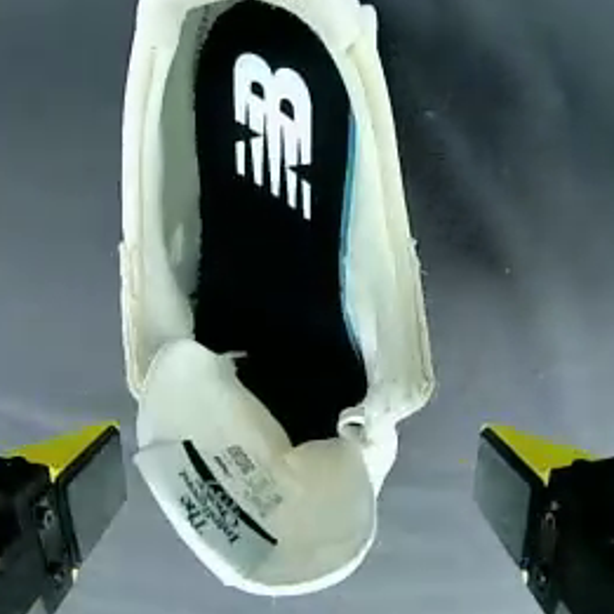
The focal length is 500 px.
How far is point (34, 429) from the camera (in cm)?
25.7
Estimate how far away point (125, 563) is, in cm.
30.8
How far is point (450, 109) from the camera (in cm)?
20.7
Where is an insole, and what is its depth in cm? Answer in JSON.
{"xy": [274, 102], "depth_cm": 16.6}
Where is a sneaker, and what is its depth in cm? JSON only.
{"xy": [299, 154], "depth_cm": 17.3}
